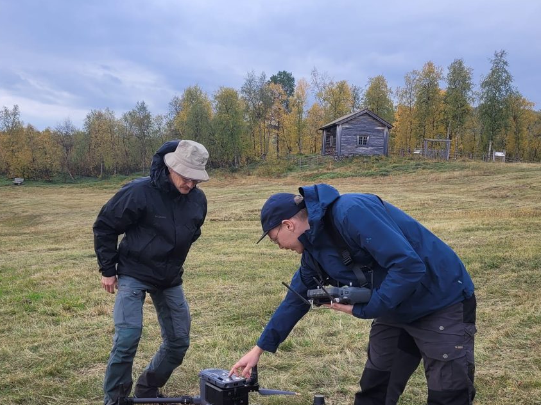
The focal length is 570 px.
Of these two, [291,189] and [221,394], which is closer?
[221,394]

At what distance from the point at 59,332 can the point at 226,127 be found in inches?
2143

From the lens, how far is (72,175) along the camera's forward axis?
7428cm

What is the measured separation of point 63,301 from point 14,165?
65.2m

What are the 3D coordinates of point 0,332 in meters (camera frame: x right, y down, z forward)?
(-4.03, 1.94, 8.10)

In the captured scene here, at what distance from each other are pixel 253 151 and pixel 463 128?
23.1 metres

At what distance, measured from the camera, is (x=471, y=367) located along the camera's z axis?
3426mm

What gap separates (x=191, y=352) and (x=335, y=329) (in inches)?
87.1

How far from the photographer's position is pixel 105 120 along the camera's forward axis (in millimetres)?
75605

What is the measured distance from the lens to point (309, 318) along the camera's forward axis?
8.79 m

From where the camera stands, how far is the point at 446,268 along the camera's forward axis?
3.47m

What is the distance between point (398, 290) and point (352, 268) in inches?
16.9

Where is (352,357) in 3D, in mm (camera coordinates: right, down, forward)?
(990, 1877, 6870)

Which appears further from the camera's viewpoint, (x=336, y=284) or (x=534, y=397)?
(x=534, y=397)

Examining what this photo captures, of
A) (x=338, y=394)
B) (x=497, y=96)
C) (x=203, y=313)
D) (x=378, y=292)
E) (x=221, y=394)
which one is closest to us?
(x=378, y=292)

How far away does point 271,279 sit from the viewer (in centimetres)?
1146

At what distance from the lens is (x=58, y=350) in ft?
23.2

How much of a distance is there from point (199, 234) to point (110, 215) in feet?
3.03

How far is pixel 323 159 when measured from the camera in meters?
52.5

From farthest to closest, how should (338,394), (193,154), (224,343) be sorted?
(224,343) → (338,394) → (193,154)

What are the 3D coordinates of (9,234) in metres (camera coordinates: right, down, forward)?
(-11.16, 1.34, 23.52)

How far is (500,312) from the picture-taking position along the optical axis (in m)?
8.59

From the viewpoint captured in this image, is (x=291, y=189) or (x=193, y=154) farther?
(x=291, y=189)
